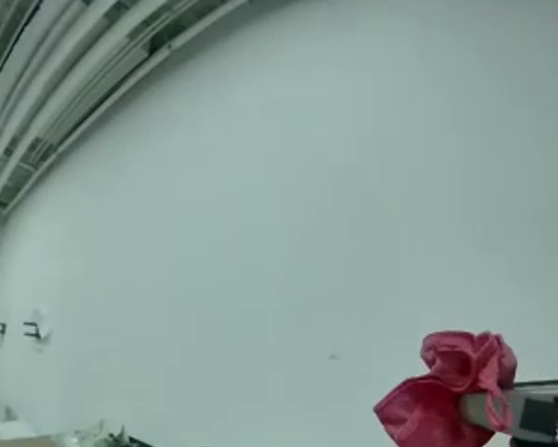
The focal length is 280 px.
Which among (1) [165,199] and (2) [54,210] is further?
(2) [54,210]

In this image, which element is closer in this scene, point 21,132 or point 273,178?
point 273,178

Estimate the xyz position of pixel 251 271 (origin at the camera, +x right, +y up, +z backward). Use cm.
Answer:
(-7.3, -12.8, -75.3)

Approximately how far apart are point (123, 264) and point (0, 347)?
2117 mm

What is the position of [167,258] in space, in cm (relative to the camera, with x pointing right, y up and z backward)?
(-38.3, -11.1, -92.2)

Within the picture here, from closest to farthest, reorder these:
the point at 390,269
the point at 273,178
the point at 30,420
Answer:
the point at 390,269 < the point at 273,178 < the point at 30,420

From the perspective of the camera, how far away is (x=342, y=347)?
1.878ft

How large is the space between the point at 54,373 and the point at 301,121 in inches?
64.50

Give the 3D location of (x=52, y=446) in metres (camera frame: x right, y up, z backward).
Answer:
(-0.730, -0.697, -0.521)

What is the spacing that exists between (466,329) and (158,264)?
913 mm

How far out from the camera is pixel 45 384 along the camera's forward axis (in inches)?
40.63

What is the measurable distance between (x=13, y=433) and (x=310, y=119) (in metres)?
1.932

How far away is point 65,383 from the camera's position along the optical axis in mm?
949

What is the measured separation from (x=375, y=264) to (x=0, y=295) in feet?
10.951

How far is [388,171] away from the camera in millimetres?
701

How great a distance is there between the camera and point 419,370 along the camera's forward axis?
49.2cm

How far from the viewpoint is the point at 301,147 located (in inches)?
33.40

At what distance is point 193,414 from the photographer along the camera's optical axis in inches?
24.95

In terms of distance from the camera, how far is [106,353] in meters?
0.888

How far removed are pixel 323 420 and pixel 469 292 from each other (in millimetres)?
401

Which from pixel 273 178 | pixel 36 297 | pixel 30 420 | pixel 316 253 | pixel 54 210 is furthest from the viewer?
pixel 54 210

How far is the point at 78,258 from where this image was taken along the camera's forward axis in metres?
1.257

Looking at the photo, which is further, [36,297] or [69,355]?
[36,297]
